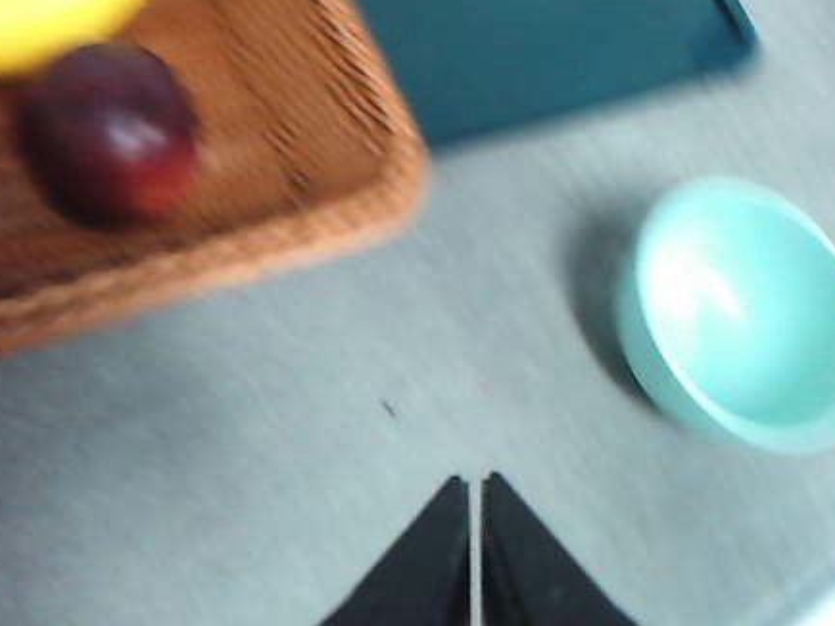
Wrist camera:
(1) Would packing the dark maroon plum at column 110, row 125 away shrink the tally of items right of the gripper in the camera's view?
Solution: no
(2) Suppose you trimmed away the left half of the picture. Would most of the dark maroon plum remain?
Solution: no
